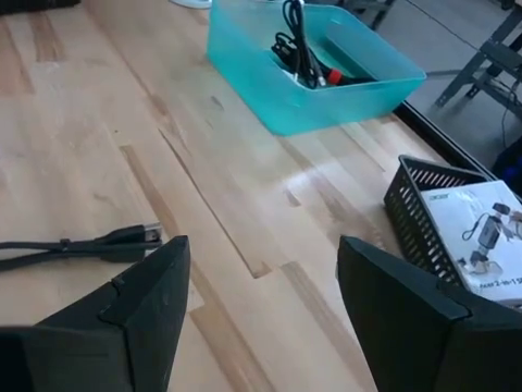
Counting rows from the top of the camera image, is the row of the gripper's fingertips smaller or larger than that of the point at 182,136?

larger

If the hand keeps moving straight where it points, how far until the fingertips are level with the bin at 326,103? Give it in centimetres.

approximately 29.7 centimetres

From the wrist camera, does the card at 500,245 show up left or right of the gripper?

right

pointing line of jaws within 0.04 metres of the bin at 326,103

no

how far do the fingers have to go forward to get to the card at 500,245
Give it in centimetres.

approximately 16.7 centimetres

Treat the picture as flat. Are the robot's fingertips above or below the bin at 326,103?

below

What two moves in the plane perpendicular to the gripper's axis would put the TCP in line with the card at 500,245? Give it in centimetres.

right 21.2 centimetres, down 8.8 centimetres

